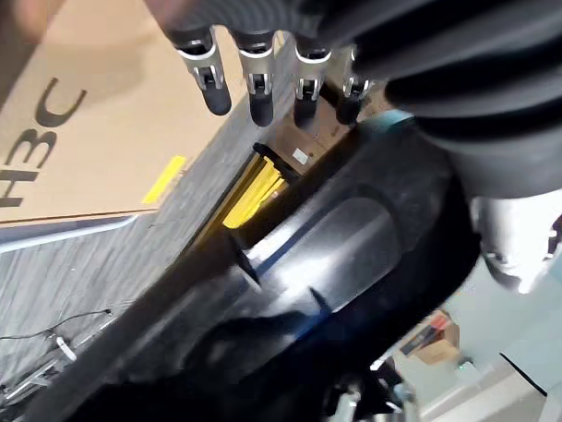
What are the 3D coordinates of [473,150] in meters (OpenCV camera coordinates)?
(0.060, -0.019, 0.088)

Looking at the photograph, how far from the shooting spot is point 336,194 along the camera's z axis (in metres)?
0.145

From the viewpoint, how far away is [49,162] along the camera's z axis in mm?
343

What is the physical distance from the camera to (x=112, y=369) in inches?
5.30

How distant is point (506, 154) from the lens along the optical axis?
0.282 feet

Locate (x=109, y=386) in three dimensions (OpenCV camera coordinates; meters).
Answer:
(-0.081, 0.084, 0.136)

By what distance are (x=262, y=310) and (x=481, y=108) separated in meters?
0.130

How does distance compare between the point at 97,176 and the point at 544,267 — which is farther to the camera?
the point at 97,176

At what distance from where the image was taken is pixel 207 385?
0.527 feet

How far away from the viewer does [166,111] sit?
43.8 centimetres

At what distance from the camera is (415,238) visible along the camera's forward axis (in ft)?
0.560

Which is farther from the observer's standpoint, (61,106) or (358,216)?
(61,106)

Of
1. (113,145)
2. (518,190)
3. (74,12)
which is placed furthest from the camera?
(113,145)

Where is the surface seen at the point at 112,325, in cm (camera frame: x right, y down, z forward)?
(-8.3, 5.7, 14.3)

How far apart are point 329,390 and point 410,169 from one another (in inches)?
6.00

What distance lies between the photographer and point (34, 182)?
0.342 meters

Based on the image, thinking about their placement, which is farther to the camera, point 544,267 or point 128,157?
point 128,157

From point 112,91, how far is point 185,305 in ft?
1.043

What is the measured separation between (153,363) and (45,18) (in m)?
0.308

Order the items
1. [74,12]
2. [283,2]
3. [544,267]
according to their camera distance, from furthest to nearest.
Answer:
[74,12] → [544,267] → [283,2]

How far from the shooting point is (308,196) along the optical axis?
0.464 feet

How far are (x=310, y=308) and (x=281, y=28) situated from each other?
0.478ft
